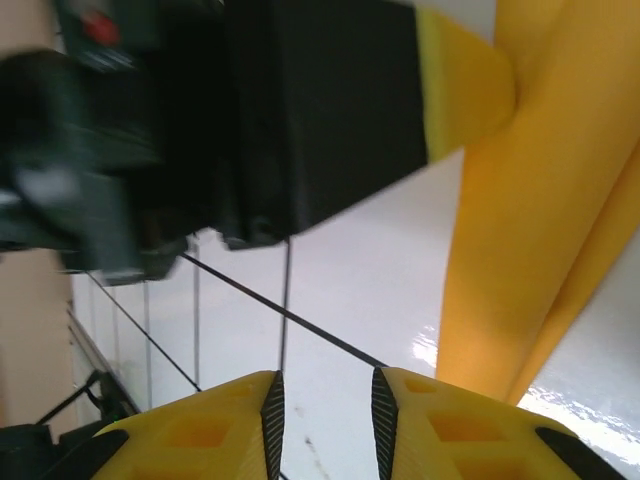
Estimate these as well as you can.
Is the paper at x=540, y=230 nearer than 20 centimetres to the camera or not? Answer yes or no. yes
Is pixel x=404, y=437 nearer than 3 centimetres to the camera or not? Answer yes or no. no
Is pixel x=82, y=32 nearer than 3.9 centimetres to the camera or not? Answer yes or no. no
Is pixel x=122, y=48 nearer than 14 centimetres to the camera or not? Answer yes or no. yes
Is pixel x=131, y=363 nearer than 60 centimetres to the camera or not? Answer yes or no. yes
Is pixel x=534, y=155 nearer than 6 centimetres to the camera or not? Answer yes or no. no
